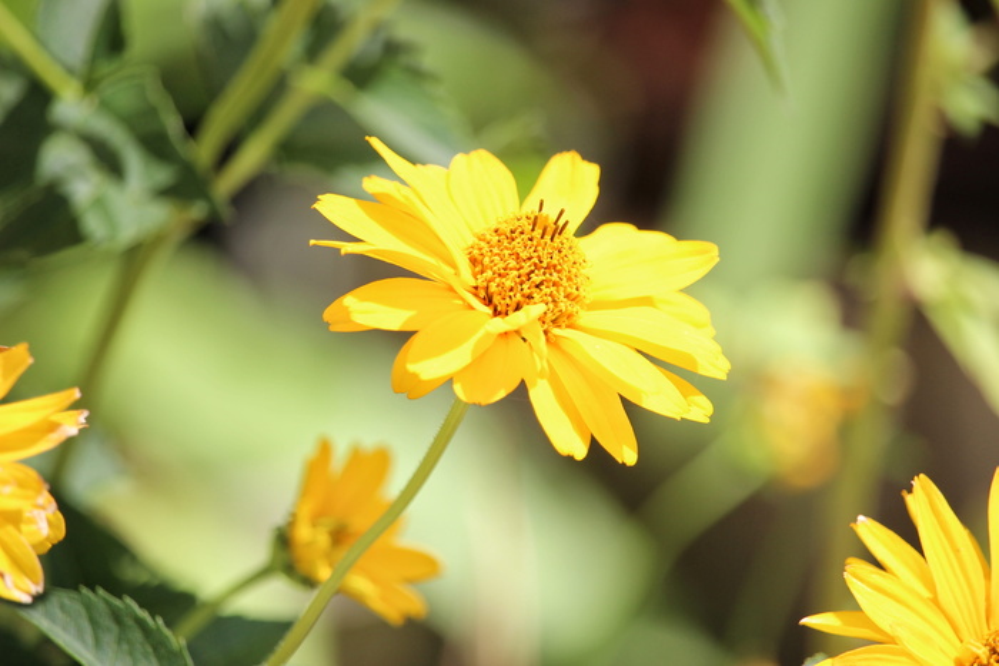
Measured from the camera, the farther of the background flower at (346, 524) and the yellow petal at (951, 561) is the background flower.
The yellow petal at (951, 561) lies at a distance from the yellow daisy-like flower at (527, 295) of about 3.0 inches.
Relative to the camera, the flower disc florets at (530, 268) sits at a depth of 10.9 inches.
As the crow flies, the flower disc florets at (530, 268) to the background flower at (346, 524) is 2.2 inches.
